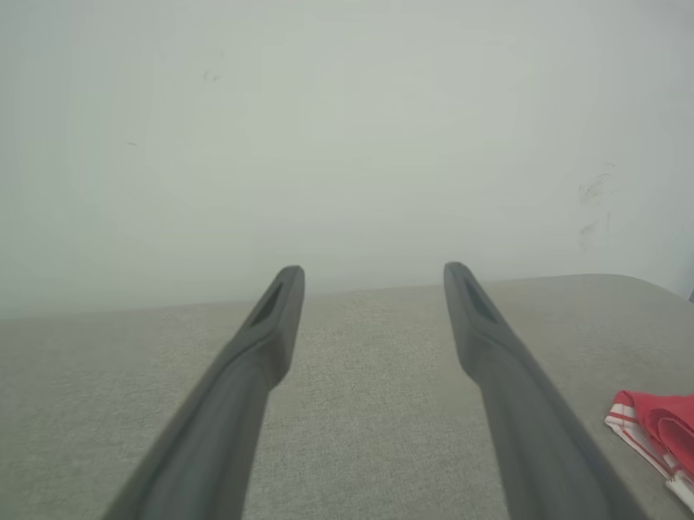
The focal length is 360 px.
the spot at (515, 201) distance to camera ... 67.2 cm
more distant: the spot at (636, 102) or the spot at (165, 368) ... the spot at (636, 102)
dist the spot at (402, 388) to the spot at (470, 259) ... 46.1 cm
distance camera to the spot at (546, 266) ... 76.0 cm
